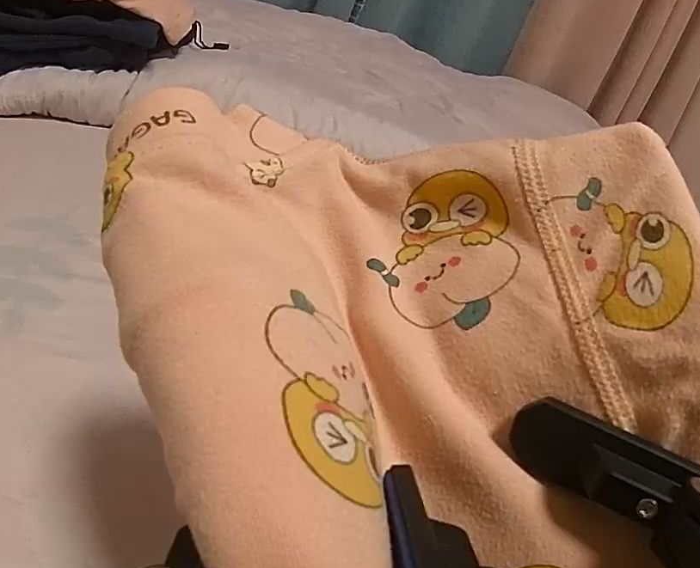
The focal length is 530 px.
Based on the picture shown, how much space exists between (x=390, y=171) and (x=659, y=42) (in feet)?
3.746

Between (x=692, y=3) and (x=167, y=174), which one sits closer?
(x=167, y=174)

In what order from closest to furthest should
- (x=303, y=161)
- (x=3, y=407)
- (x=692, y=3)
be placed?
(x=303, y=161), (x=3, y=407), (x=692, y=3)

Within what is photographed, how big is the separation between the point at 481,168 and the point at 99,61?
0.408m

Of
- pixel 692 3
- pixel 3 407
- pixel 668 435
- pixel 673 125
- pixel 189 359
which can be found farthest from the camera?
pixel 673 125

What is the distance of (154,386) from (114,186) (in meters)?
0.039

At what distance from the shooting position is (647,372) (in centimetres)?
9.1

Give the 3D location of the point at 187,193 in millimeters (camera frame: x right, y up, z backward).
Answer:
(-27, 16, -87)

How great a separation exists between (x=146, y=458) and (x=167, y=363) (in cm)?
14.8

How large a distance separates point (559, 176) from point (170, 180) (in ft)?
0.259

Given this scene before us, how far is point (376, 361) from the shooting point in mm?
105

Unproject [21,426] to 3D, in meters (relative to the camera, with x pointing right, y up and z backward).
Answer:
(-0.134, -0.055, -0.180)

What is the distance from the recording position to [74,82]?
386 mm

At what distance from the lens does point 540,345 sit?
4.00 inches

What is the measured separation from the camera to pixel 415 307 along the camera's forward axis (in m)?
0.112

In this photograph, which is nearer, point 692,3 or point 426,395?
point 426,395

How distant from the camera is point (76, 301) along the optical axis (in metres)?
0.247

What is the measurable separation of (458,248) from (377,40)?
0.825 m

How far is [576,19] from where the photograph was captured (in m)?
0.901

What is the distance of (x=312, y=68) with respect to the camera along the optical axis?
0.617 meters

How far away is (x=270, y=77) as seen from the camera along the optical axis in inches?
18.78

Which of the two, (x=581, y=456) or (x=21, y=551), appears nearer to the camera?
(x=581, y=456)

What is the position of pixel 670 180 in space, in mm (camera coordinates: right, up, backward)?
(67, 24, -96)
